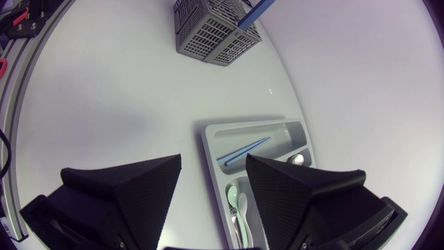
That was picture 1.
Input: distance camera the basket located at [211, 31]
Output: 26.3 cm.
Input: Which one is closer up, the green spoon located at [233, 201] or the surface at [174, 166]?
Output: The surface at [174, 166].
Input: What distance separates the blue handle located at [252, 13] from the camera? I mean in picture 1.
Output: 23.2 cm.
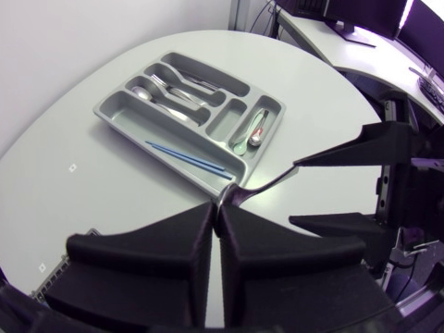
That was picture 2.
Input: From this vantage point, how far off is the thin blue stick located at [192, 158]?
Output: 41.1 cm.
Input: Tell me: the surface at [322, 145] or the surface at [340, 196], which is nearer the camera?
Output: The surface at [340, 196].
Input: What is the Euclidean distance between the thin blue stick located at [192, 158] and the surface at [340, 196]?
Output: 32.6 cm.
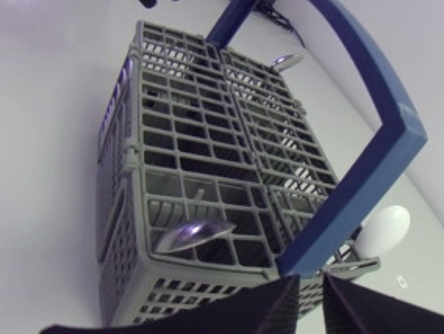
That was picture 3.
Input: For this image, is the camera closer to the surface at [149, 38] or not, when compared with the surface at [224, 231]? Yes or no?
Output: No.
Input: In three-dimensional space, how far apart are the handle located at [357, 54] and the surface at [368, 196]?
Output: 7.1 cm.
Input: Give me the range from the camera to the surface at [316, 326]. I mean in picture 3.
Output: 29.1 cm.
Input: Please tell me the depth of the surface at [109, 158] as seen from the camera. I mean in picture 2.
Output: 39.9 cm.
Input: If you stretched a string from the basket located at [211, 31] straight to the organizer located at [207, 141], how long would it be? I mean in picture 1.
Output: 19.8 cm.
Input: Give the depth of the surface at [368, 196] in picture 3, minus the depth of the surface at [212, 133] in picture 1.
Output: -8.9 cm.
